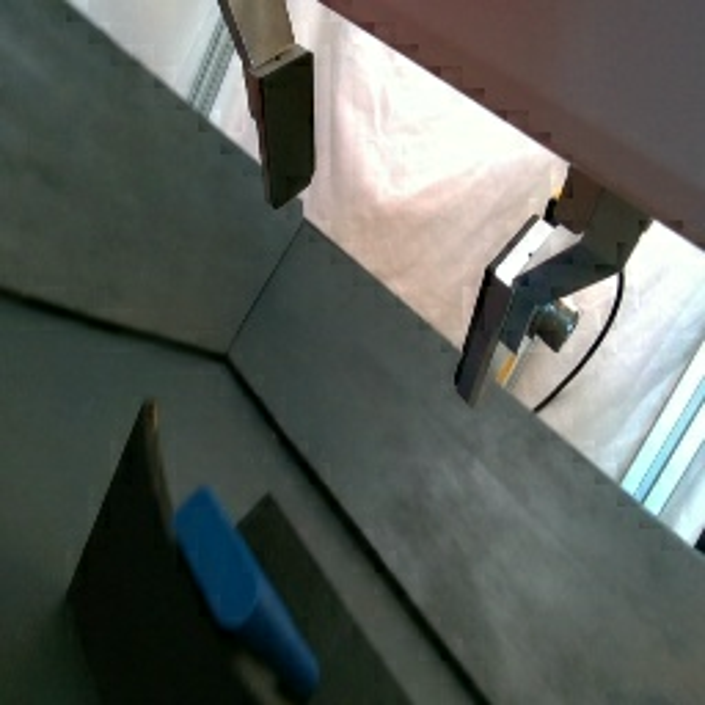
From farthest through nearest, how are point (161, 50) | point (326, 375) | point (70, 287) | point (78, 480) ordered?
point (161, 50)
point (326, 375)
point (70, 287)
point (78, 480)

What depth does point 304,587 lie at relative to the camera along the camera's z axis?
0.754 feet

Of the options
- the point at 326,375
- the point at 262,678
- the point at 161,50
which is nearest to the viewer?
the point at 262,678

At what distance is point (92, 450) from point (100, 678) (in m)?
0.119

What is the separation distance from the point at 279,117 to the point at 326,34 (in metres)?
0.709

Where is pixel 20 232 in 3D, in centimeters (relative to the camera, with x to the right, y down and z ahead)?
(-24.1, -6.9, 31.8)

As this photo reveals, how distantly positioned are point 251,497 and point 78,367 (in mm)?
142

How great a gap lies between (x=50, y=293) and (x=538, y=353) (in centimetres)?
51.2

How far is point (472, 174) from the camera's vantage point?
1.923 ft

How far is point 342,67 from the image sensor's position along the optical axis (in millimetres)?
726

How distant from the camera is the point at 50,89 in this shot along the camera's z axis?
13.66 inches

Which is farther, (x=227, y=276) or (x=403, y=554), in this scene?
(x=227, y=276)

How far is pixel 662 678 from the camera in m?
0.302

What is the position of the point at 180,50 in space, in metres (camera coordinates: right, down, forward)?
(-0.357, -0.498, 0.931)

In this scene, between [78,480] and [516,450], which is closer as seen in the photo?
[78,480]

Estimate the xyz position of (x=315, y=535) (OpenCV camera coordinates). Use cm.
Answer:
(-2.2, 10.5, 33.6)

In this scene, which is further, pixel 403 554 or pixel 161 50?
pixel 161 50

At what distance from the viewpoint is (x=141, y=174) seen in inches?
16.06

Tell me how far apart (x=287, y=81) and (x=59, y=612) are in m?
0.179

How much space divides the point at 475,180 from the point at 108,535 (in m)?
0.546

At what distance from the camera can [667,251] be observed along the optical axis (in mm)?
474

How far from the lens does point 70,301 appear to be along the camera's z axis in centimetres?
34.2

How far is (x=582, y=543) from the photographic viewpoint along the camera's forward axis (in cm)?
35.5
